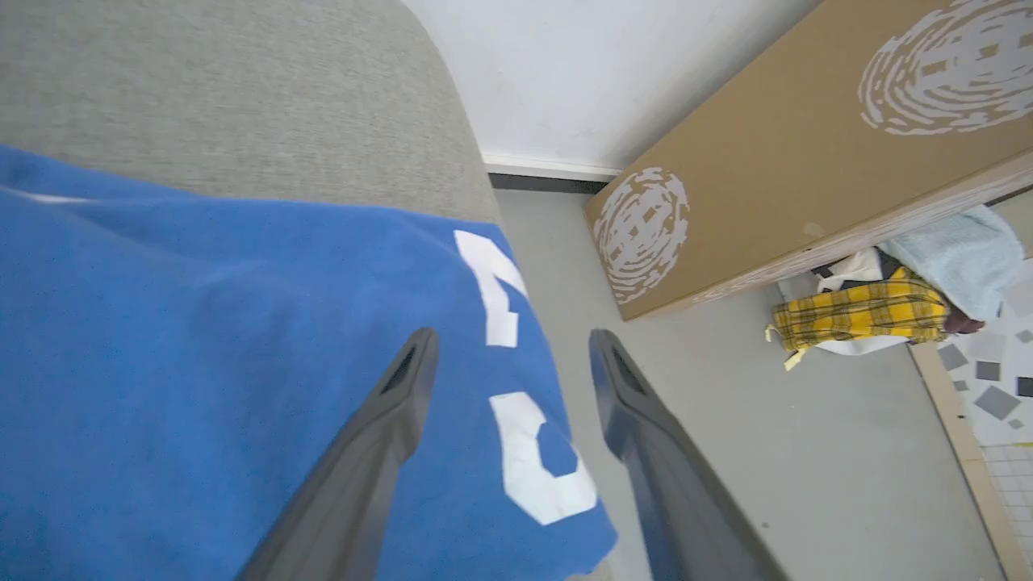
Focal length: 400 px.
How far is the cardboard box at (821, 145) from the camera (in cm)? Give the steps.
Physical span ≈ 24.0 cm
Edge pixels: (778, 39), (859, 236)
Apparent span = √((859 − 778)² + (236 − 39)²) = 213 px
Distance = focal length × physical span / apparent span = 400 × 24.0 / 213 = 45.1 cm
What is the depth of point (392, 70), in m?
0.235
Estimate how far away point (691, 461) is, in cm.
6.9
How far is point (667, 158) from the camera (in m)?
0.597
